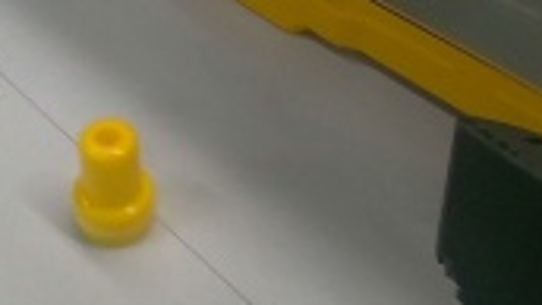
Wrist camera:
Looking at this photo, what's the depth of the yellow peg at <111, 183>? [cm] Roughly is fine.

Approximately 19 cm

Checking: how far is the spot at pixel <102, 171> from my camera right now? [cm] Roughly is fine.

Approximately 19 cm

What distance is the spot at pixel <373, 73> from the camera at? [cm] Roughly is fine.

Approximately 28 cm

